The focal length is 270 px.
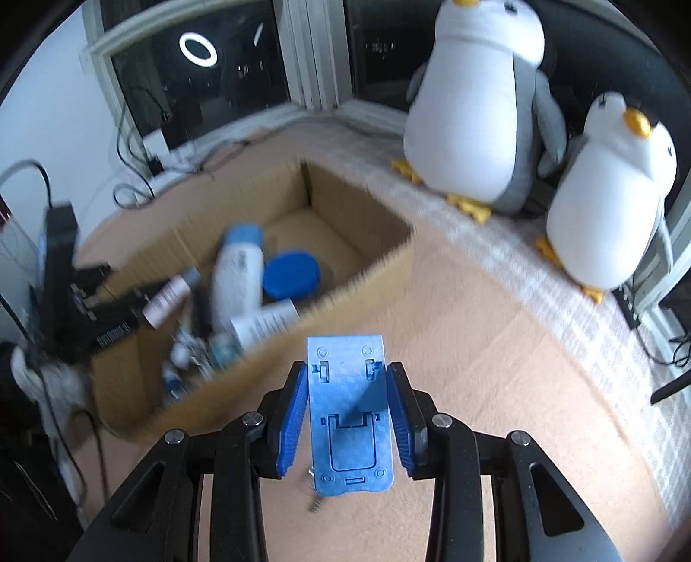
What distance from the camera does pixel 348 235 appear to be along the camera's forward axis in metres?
0.252

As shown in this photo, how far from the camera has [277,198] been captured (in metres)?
0.265

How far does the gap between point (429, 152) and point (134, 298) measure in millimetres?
341

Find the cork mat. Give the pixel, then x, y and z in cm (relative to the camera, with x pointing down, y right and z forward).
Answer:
(497,346), at (3.7, 12.2, 19.0)

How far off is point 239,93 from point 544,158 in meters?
0.603

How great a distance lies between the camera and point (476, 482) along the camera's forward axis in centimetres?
4.9

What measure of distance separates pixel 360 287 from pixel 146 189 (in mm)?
482

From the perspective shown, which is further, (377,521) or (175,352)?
(175,352)

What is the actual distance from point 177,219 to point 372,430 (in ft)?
1.270

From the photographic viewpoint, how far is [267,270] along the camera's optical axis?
0.733ft

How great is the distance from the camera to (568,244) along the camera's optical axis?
7.63 inches

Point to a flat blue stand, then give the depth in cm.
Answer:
(346, 415), 10.8 cm

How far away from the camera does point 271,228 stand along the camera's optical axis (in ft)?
0.905

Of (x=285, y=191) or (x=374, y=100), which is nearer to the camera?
(x=285, y=191)

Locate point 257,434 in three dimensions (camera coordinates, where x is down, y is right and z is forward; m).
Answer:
(0.041, -0.027, 0.071)

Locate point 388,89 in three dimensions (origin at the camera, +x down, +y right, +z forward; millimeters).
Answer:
(-430, 85, 414)

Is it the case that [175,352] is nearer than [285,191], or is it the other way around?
[175,352]

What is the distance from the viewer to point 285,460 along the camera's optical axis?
0.069 meters

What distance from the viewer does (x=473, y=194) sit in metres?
0.258
